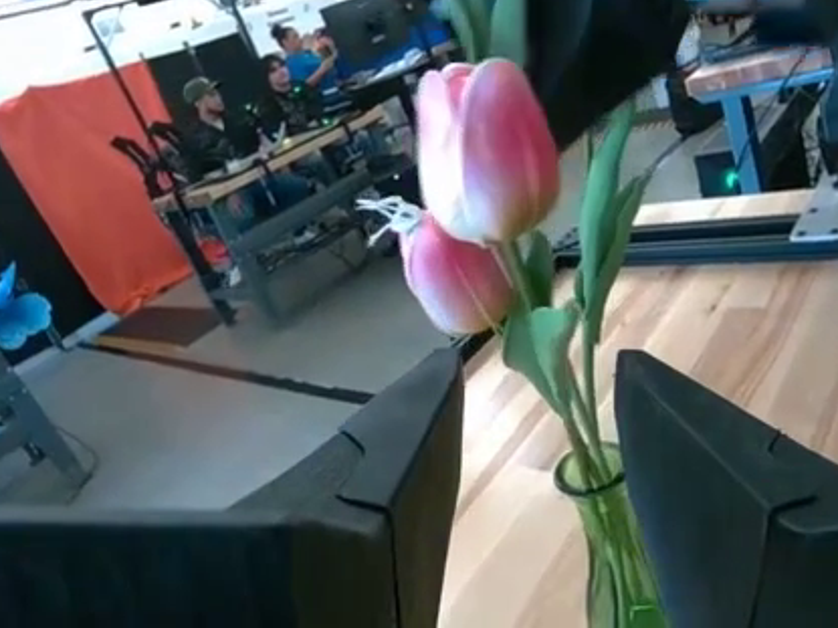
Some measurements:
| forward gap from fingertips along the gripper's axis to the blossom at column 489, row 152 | 0.073m |
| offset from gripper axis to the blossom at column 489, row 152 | left 0.010m / up 0.026m |
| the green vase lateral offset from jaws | right 0.051m |
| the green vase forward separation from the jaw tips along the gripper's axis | 0.142m |
